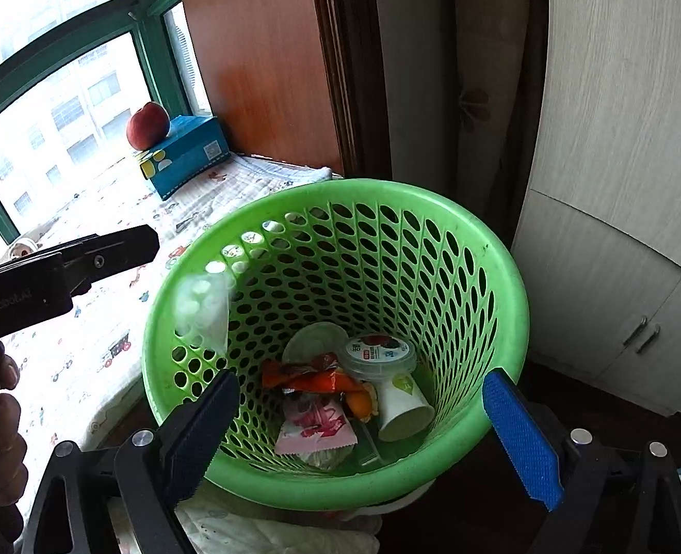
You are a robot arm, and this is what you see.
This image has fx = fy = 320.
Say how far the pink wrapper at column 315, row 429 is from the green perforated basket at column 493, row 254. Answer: 22.6 centimeters
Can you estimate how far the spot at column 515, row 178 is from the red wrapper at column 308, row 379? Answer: 55.4 centimeters
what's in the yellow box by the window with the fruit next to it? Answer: That box is mainly blue; contents aren't visible.
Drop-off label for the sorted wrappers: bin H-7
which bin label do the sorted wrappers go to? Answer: The sorted wrappers go to bin H-7.
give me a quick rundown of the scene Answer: A green perforated basket sits in the middle with cups, plastic packaging and snack wrappers at the bottom. To the left, by a window, a round red fruit and a blue box rest on a patterned cloth. Pale cabinet doors are on the right, and black gripper parts show at the edges.
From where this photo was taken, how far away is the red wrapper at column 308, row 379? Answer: 31.5 centimeters
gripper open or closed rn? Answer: Open, jaws wide apart.
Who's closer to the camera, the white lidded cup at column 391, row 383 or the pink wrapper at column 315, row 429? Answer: The pink wrapper
